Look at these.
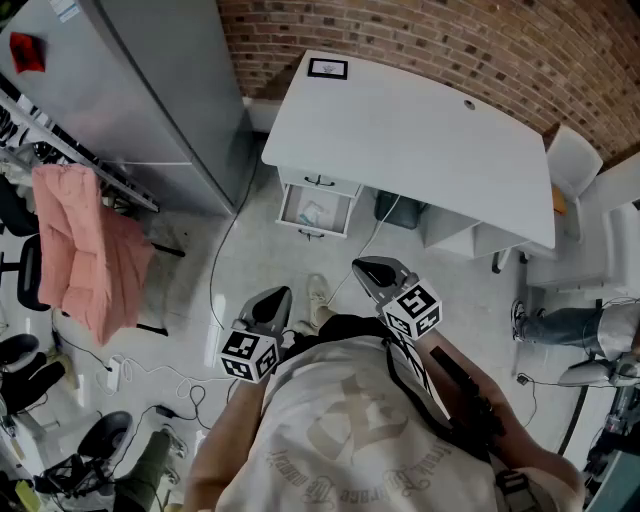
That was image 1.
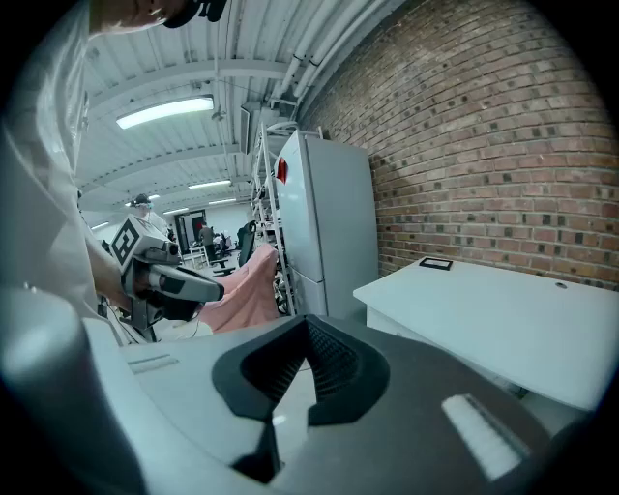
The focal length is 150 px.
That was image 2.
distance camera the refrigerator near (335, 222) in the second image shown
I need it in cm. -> 82.9 cm.
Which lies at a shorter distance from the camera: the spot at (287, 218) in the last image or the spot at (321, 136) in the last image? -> The spot at (287, 218) in the last image.
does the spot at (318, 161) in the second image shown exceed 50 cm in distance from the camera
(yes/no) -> Yes.
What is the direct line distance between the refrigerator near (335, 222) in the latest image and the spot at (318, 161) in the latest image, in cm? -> 35.8 cm.
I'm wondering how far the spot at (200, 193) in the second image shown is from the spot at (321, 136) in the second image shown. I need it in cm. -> 422.4 cm.
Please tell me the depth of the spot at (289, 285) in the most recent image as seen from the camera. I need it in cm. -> 137.5 cm.
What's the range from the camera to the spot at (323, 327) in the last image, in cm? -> 8.8 cm.
